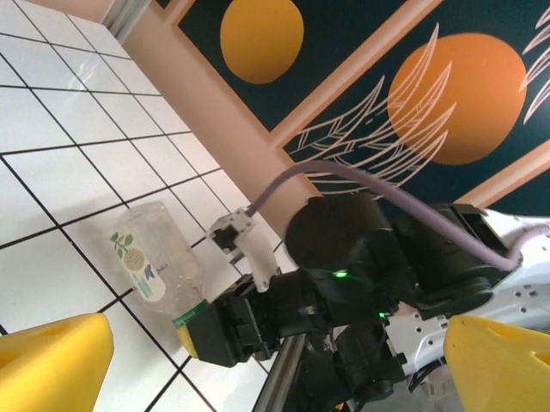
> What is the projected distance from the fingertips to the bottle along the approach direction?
Around 0.206 m
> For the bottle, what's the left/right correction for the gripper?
Left by 0.115 m
